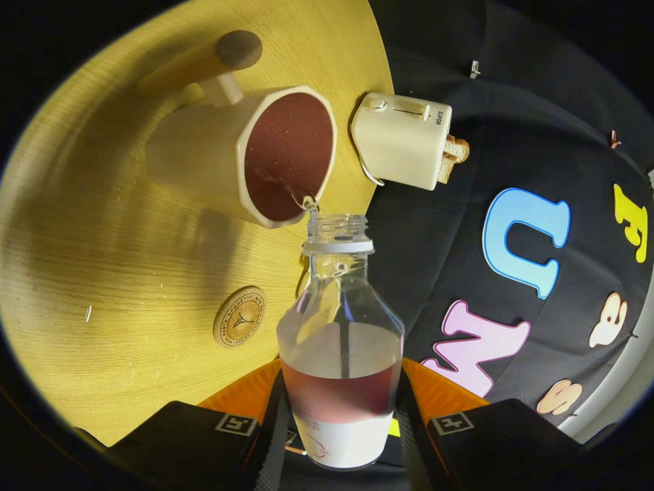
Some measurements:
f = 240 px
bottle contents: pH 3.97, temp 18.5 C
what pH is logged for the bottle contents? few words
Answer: pH 3.97
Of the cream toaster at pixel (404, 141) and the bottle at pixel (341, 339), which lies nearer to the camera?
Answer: The bottle
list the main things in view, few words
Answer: mug, bottle, toaster, coaster, letters, gripper
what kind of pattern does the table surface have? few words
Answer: light wood grain
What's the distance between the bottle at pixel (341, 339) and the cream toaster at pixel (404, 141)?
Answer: 0.350 m
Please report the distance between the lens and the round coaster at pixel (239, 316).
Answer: 0.258 m
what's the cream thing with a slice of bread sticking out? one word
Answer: toaster
